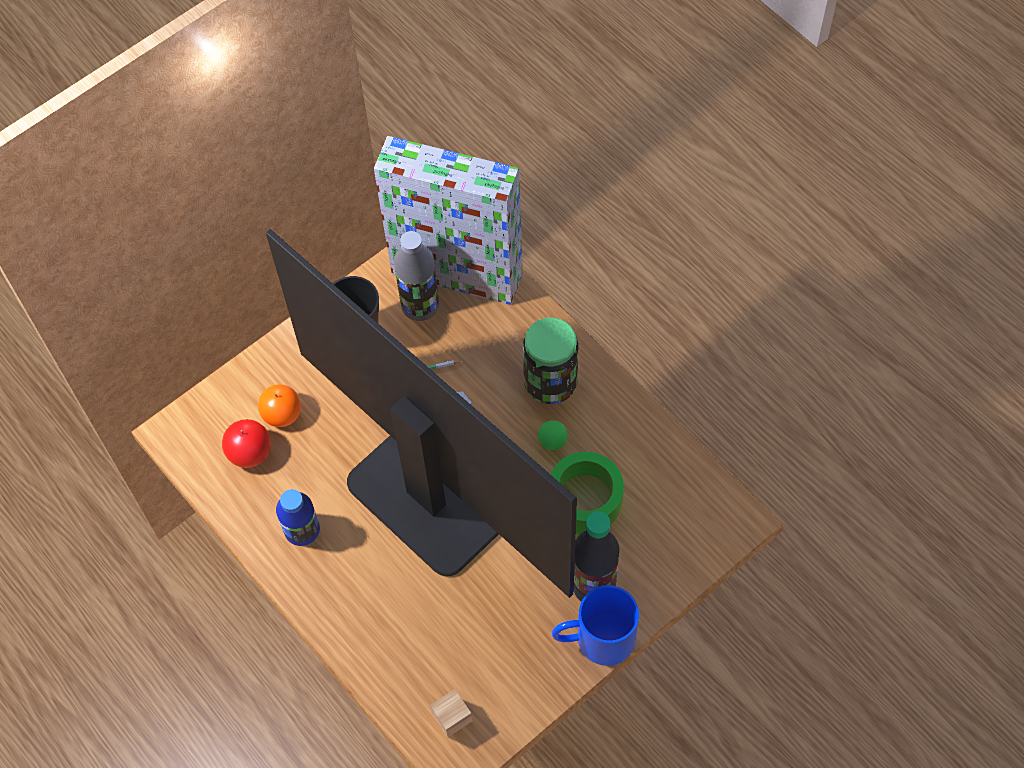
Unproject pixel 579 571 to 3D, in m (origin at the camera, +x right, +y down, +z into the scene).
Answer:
(0.089, 0.248, 2.163)

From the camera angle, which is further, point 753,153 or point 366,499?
point 753,153

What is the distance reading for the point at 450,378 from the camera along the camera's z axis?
2.42 meters

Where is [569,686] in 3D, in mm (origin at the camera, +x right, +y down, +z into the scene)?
(77, 408, 2205)

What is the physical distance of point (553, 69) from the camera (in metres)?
3.74

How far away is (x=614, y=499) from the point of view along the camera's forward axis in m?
2.27

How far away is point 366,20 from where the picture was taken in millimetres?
3819

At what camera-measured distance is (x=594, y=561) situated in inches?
83.48

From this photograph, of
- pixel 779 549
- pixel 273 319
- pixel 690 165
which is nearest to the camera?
pixel 273 319

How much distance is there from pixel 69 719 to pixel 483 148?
1.50 m

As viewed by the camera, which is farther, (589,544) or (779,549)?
(779,549)

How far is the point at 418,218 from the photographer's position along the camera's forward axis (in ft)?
7.65

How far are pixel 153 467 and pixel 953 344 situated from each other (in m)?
1.64

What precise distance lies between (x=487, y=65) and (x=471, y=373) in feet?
4.95

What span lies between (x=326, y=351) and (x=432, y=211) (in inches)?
9.97

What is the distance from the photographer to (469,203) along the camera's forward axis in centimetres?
225.5

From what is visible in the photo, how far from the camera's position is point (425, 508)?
231.1 centimetres

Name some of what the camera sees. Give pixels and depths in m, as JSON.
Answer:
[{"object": "bottle", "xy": [416, 278], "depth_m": 2.355}]
